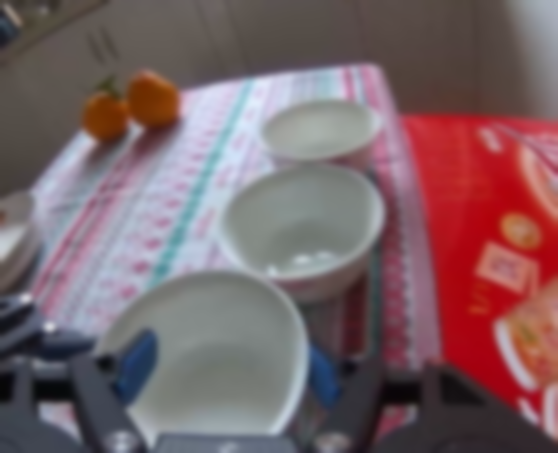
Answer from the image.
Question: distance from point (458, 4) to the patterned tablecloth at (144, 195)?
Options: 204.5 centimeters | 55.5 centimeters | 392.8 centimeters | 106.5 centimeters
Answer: 106.5 centimeters

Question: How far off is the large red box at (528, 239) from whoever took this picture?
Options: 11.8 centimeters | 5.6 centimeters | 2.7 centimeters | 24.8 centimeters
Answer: 24.8 centimeters

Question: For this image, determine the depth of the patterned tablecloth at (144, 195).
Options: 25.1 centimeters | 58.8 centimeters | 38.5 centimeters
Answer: 38.5 centimeters

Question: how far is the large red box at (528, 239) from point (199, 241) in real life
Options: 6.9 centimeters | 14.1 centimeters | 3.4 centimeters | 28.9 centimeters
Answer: 28.9 centimeters

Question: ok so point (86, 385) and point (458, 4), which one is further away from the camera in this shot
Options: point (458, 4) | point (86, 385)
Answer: point (458, 4)

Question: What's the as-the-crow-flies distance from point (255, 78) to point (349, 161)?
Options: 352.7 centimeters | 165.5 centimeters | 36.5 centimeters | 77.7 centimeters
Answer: 36.5 centimeters

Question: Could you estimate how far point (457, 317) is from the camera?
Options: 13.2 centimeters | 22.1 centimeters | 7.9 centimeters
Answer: 22.1 centimeters

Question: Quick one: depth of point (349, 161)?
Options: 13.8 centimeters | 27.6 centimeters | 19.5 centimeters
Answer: 27.6 centimeters

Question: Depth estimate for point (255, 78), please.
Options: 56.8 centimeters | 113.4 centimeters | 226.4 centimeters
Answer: 56.8 centimeters

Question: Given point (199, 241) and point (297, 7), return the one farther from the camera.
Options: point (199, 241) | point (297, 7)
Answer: point (297, 7)

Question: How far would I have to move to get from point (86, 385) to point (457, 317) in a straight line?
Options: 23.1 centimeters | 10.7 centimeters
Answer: 23.1 centimeters

